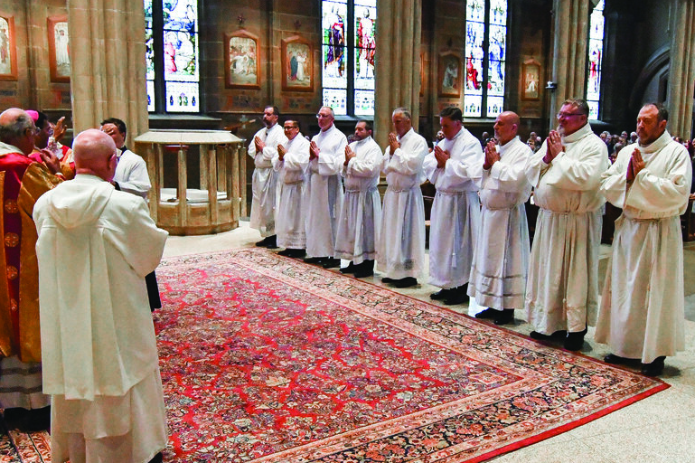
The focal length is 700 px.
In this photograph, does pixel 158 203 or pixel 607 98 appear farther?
pixel 607 98

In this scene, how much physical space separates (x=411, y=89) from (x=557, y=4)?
19.9ft

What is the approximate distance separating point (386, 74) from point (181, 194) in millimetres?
4326

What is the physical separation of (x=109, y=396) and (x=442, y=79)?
58.7ft

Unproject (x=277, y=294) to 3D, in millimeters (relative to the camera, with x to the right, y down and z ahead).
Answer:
(-692, 625, 6905)

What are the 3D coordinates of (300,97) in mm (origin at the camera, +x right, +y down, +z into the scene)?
(-1167, -3300, 17348)

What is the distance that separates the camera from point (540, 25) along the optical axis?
22283 mm

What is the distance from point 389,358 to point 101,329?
259 centimetres

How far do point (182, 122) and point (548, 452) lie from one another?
515 inches

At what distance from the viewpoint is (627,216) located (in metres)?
4.91

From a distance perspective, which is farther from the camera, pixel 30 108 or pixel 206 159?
pixel 30 108

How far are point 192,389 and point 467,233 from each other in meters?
3.37

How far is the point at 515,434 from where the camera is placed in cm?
387

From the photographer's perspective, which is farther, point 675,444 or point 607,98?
point 607,98

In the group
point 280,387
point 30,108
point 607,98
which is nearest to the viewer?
point 280,387

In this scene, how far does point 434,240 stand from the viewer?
7.04m

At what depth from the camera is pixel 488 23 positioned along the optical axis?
2126 centimetres

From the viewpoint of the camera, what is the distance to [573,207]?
17.5 feet

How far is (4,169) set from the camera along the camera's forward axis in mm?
3704

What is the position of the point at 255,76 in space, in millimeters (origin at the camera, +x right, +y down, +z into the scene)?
(-2171, -3630, 16505)

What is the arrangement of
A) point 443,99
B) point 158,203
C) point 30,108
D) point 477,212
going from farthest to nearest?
point 443,99, point 30,108, point 158,203, point 477,212

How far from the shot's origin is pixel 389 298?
689cm

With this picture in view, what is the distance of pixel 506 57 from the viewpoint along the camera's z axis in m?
22.0
